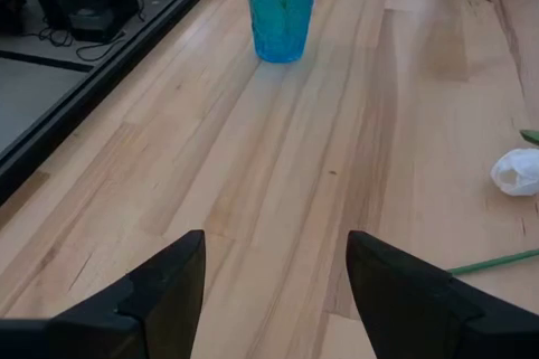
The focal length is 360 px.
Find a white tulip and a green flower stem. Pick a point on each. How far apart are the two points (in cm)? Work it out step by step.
White tulip: pixel (526, 170), depth ≈ 23.7 cm
Green flower stem: pixel (503, 261), depth ≈ 22.6 cm
Difference in the image plane ≈ 6.2 cm
Depth difference = 23.7 - 22.6 = 1.1 cm
Total distance = √(difference in the image plane² + depth difference²) = √(6.2² + 1.1²) = 6.3 cm
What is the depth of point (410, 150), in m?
0.295
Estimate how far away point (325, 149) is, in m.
0.299
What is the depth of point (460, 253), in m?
0.232
